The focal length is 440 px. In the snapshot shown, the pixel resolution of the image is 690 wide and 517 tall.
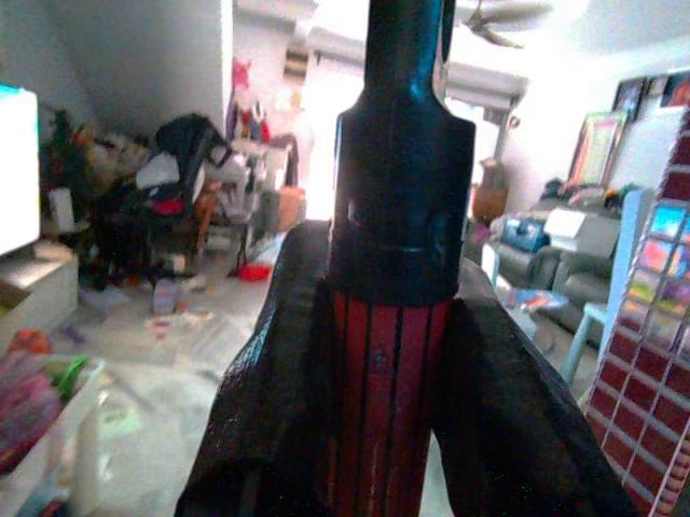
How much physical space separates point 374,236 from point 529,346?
3.1cm

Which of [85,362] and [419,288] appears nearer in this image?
[419,288]

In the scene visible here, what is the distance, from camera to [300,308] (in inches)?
2.73

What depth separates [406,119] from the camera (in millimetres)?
63

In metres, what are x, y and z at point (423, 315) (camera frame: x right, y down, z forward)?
(0.012, 0.010, 0.069)

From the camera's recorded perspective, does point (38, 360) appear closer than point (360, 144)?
No

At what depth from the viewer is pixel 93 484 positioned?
1042 millimetres

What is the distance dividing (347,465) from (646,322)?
0.690 metres

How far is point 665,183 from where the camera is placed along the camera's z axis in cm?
62.7

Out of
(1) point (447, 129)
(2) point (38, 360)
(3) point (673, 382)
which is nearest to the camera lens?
(1) point (447, 129)

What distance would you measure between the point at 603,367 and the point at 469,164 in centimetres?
75.3

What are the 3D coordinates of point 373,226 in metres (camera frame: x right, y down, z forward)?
(0.004, -0.004, 0.066)

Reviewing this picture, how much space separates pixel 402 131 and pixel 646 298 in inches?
27.93

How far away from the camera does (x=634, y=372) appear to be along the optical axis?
24.86 inches

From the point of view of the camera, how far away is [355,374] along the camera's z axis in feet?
0.242

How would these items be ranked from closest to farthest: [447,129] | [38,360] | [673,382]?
1. [447,129]
2. [673,382]
3. [38,360]

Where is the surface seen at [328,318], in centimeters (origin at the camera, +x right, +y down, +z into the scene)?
(-0.3, 1.0, 7.1)

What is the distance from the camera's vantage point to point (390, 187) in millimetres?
64

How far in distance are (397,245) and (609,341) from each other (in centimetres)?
74.8

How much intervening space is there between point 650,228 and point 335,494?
28.40 inches

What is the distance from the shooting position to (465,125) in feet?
0.215

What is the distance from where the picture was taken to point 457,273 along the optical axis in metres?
0.072

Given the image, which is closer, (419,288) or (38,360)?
(419,288)
